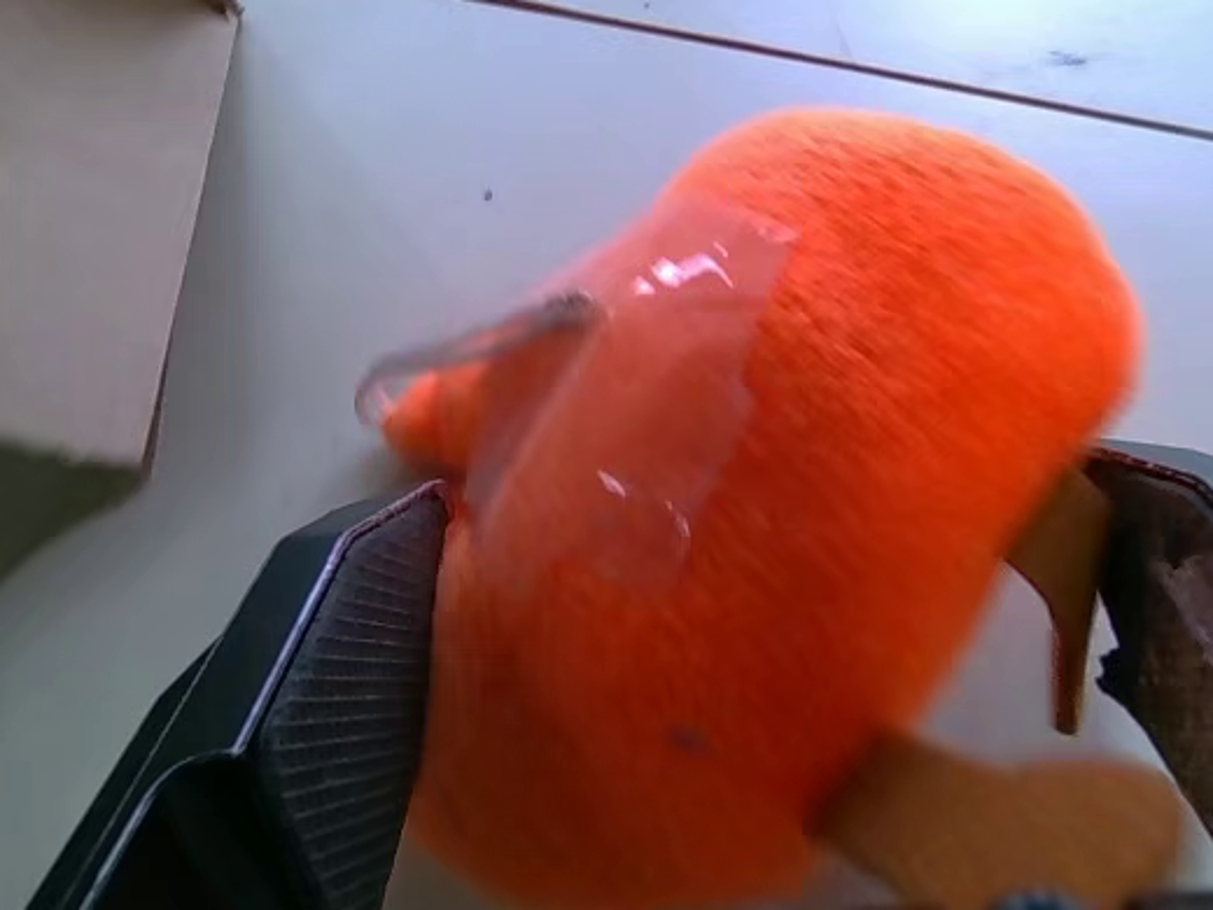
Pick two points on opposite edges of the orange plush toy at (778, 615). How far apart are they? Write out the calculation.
True span ≈ 7.7 cm
Edge pixels: (743, 130), (798, 881)
Span in pixels = √((798 - 743)² + (881 - 130)²) = 753 px
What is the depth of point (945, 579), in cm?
8.0
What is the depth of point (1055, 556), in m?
0.09
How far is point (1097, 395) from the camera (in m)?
0.09
